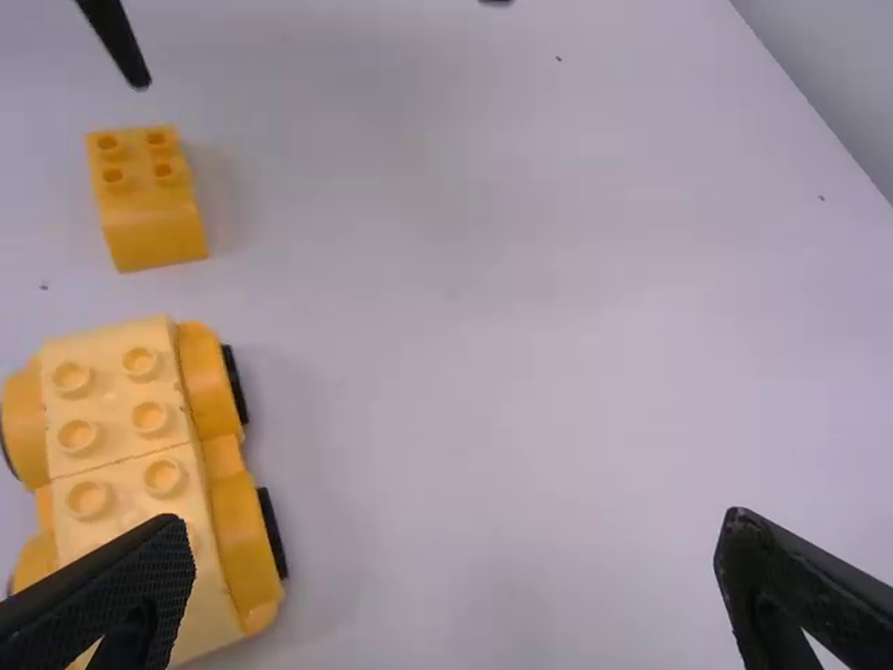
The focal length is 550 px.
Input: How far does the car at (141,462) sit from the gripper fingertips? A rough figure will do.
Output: About 9 centimetres.
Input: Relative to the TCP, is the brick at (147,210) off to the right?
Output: No.
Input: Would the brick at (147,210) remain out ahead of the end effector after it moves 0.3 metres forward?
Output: No.
